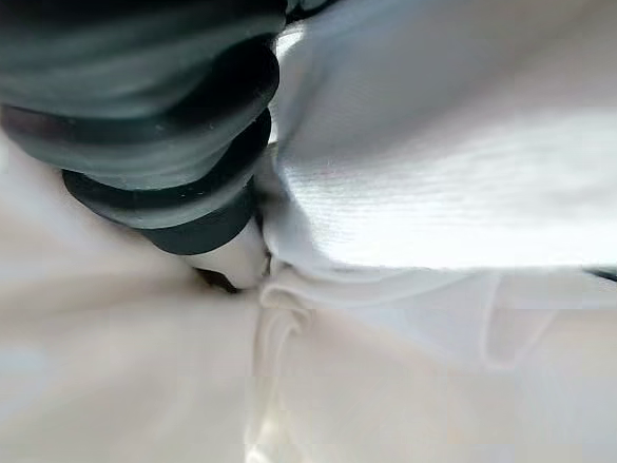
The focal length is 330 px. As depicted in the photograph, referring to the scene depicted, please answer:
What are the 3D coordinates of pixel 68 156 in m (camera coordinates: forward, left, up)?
(0.060, 0.044, 0.014)

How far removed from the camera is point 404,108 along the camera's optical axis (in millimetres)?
66

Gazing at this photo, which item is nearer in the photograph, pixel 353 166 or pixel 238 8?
pixel 238 8

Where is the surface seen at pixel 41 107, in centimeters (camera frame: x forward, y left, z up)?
(5.5, 4.5, 2.1)

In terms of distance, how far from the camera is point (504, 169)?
0.189 feet

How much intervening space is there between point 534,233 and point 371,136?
0.035m

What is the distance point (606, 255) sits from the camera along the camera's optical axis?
63 mm

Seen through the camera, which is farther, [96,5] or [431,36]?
[431,36]

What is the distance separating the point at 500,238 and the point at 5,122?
97mm

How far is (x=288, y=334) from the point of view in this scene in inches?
4.31

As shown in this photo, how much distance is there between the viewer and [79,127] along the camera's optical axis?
2.22 inches

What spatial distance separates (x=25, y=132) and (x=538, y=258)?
0.323 ft

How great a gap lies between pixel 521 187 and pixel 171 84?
60 millimetres

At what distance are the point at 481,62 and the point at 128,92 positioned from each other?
0.188 feet

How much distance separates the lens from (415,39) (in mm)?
64

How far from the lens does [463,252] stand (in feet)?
0.228

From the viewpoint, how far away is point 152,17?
44mm

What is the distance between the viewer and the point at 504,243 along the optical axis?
65 mm

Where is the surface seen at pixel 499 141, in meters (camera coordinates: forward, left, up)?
(0.056, -0.031, 0.015)

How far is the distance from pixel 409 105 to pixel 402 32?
0.046 feet

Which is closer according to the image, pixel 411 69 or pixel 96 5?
pixel 96 5
